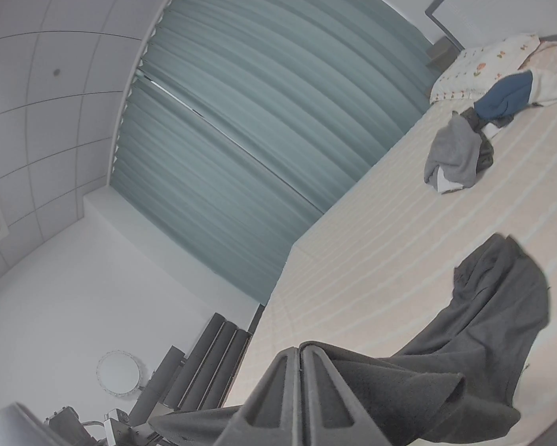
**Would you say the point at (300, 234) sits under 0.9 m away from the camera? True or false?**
False

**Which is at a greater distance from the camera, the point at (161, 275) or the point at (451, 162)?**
The point at (161, 275)

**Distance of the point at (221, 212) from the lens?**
2.2 m

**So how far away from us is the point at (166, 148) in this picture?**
2.0 m

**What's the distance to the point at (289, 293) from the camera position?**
1.0 m

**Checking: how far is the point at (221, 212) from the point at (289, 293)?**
1.5 m

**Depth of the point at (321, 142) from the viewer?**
1.6 m

